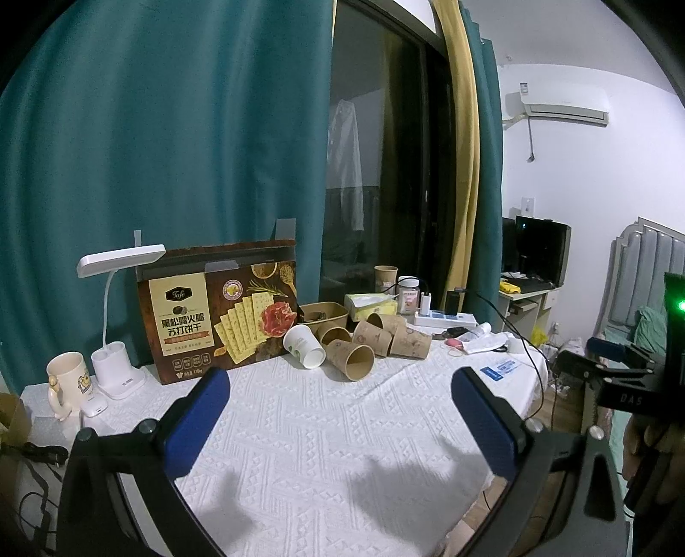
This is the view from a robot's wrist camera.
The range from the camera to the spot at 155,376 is 0.443m.
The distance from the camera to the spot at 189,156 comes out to 0.443m.
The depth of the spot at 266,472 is 0.283m.
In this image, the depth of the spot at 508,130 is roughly 1.658m.
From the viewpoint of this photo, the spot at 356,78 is 1.214m away.
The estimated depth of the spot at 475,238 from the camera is 1.125m.
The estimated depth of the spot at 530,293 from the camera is 1.187m.
